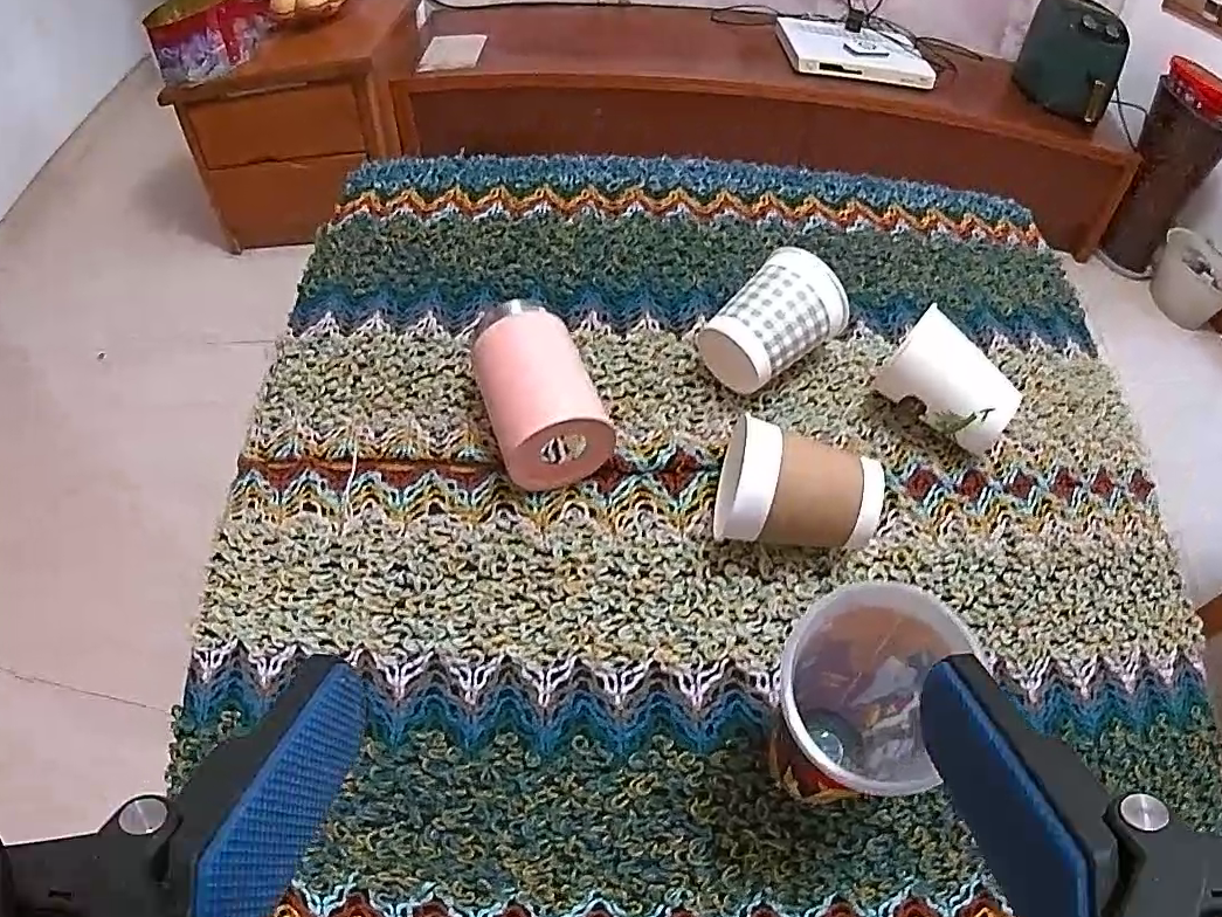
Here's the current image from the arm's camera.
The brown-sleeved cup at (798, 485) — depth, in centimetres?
37.0
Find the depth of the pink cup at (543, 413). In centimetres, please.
38.4
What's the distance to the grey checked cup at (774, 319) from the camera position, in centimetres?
43.7
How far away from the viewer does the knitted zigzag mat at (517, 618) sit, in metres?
0.387
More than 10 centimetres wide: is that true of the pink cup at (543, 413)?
nope
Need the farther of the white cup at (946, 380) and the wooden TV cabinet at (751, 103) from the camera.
wooden TV cabinet
